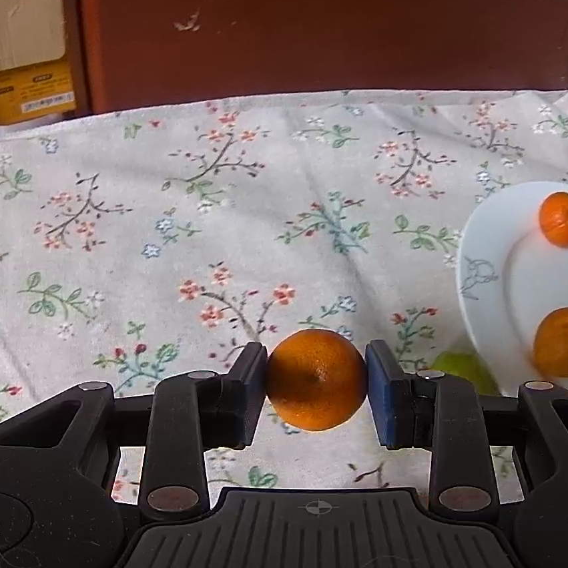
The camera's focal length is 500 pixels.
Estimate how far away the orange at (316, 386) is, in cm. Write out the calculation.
Actual size ~ 3.2 cm
Edge pixels: (316, 329), (316, 432)
Apparent size = 432 - 329 = 103 px
Depth = focal length * actual size / apparent size = 500 * 3.2 / 103 = 15.5 cm
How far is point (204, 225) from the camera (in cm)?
25.9
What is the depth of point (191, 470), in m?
0.07
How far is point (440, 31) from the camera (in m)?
0.32
